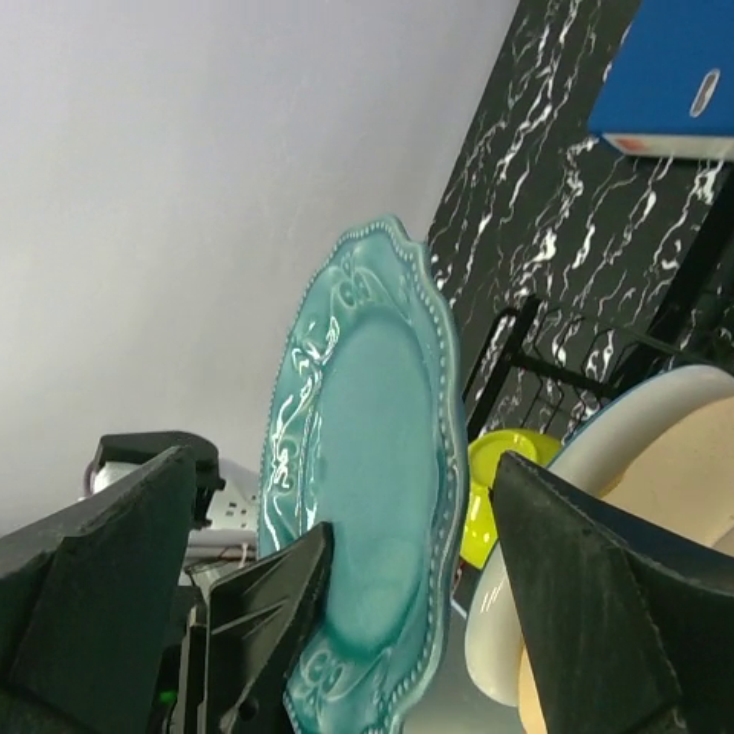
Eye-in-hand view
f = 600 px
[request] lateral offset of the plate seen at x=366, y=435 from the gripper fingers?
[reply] 1.1 cm right
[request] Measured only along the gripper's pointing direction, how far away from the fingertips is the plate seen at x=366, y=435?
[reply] 6.3 cm
